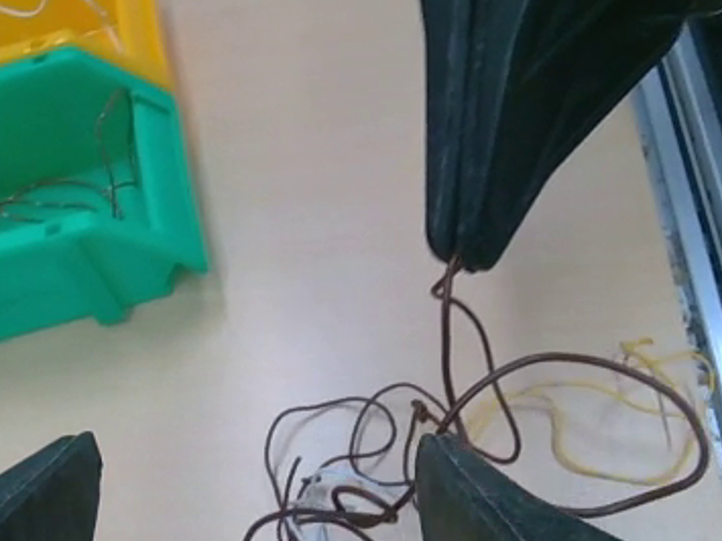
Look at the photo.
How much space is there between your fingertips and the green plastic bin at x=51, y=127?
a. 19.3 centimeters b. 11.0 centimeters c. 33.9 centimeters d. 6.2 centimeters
c.
